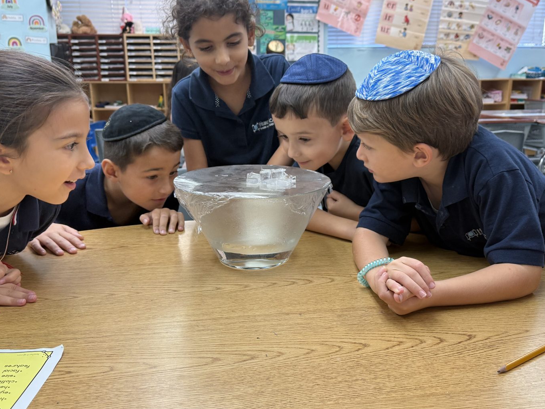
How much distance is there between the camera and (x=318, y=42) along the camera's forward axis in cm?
577

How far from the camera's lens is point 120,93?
5.61m

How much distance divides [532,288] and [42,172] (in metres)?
0.90

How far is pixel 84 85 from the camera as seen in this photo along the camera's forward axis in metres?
1.14

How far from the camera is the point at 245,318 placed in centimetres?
83

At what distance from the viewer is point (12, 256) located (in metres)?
1.19

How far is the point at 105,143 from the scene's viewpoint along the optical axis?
1.67 m

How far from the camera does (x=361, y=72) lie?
20.3ft

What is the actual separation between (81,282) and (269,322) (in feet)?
1.39

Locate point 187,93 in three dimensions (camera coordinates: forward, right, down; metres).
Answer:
(1.74, -0.29, -0.38)

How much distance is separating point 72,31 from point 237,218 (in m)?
5.00

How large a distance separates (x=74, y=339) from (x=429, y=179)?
0.75 meters

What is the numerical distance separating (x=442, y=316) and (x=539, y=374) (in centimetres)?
19

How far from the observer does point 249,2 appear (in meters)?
1.68

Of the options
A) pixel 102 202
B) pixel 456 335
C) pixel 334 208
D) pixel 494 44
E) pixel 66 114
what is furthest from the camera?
pixel 494 44

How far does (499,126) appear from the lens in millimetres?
3294

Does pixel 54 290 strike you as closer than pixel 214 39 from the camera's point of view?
Yes

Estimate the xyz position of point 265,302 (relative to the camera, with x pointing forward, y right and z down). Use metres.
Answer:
(0.89, -0.01, 0.17)

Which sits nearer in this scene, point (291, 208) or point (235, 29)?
point (291, 208)

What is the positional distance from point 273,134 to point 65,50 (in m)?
4.06

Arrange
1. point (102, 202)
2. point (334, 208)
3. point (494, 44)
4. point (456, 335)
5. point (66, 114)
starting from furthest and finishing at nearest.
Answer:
point (494, 44) > point (102, 202) > point (334, 208) > point (66, 114) > point (456, 335)

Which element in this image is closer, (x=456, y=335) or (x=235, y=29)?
(x=456, y=335)

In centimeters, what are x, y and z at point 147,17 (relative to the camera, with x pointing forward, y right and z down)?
(563, -137, -206)
